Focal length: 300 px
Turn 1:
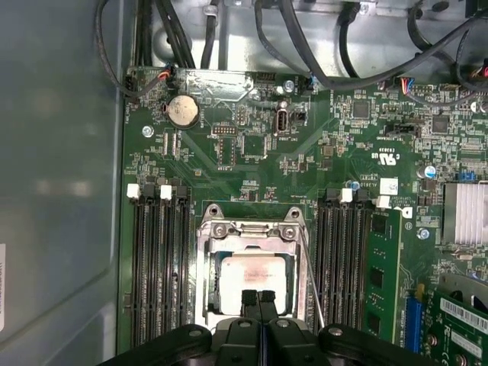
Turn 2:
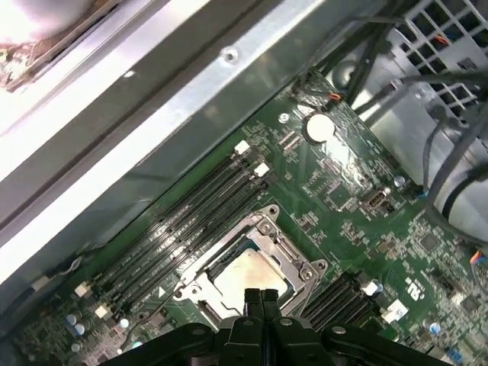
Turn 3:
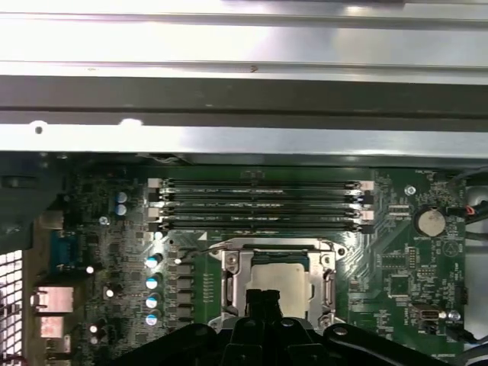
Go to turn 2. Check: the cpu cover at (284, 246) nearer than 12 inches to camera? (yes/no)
yes
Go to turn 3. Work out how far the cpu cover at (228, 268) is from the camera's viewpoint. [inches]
around 9 inches
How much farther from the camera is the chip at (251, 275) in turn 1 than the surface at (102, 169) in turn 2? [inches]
5 inches
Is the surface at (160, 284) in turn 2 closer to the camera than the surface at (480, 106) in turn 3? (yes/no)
no
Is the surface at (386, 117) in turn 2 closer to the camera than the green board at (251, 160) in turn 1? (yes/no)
no
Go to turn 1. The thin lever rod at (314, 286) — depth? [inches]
around 8 inches
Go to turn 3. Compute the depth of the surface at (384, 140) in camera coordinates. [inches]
around 3 inches
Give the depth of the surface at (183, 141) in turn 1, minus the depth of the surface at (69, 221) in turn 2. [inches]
5 inches
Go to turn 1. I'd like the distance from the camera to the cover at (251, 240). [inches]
around 8 inches
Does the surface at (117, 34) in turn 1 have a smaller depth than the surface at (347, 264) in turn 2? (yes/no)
yes
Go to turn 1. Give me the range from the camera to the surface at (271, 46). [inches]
around 9 inches
